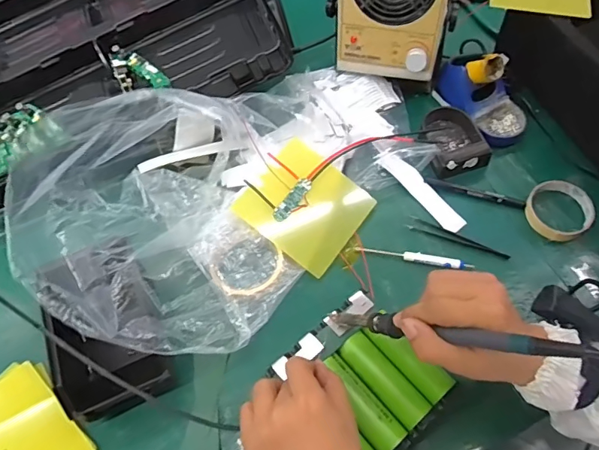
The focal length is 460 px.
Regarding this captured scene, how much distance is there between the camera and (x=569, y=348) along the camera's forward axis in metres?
0.293

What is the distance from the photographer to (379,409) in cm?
43.5

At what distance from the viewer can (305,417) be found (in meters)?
0.349

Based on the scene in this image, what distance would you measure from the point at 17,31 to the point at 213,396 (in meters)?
0.664

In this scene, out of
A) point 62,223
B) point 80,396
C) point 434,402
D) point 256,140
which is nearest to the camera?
point 434,402

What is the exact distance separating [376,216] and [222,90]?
0.835 feet

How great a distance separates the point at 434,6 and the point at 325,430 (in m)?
0.505

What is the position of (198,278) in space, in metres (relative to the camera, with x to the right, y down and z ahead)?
(-0.113, 0.061, 0.531)

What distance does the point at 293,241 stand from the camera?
22.50 inches

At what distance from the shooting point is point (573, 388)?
0.363 meters

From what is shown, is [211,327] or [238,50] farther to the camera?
[238,50]

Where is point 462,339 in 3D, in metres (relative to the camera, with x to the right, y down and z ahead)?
(0.125, 0.088, 0.345)

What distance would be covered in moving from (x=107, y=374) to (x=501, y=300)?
14.03 inches

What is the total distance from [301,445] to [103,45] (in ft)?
1.920

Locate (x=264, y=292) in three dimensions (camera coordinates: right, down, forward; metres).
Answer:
(-0.040, 0.078, 0.537)

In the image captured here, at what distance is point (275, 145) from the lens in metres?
0.611

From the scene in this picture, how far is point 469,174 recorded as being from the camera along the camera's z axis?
62.9 centimetres

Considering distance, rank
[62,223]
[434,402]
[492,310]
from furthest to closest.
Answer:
[62,223]
[434,402]
[492,310]

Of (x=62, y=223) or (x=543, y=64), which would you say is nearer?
(x=62, y=223)

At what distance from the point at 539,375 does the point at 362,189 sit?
0.309m

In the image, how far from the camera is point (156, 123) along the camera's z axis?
0.599m

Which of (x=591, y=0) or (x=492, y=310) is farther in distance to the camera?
(x=591, y=0)

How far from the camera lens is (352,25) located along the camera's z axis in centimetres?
61.5
